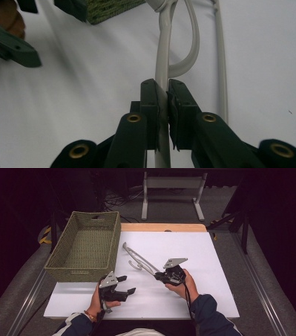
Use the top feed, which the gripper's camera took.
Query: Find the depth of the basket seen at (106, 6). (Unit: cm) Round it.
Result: 25cm
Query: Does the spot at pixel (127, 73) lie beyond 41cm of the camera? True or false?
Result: False
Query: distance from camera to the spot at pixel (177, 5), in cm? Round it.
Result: 27cm
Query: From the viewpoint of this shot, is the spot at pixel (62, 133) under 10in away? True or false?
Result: True
